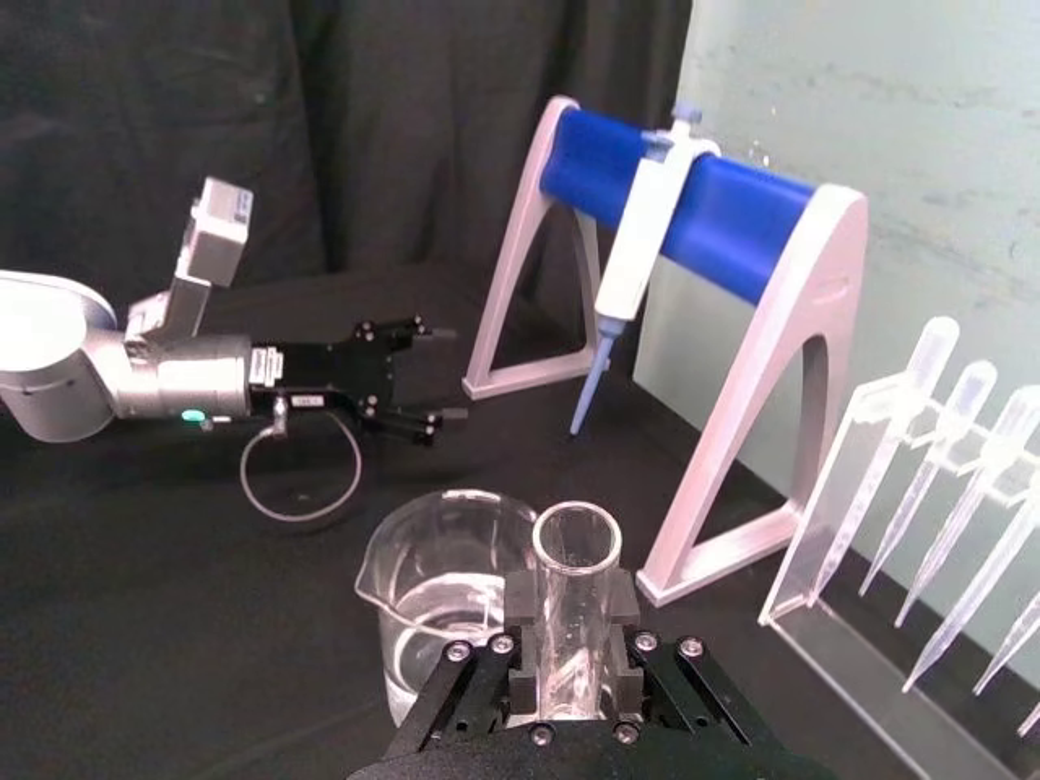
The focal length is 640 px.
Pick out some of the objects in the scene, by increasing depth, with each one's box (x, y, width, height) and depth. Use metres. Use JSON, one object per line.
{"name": "white pipette", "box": [860, 361, 136, 235], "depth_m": 0.295}
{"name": "white pipette", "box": [808, 317, 151, 289], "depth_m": 0.305}
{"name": "white pipette", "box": [904, 478, 136, 214], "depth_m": 0.306}
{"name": "clear glass beaker", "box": [356, 489, 180, 236], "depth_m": 0.369}
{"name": "clear acrylic rack", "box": [760, 317, 280, 463], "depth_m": 0.742}

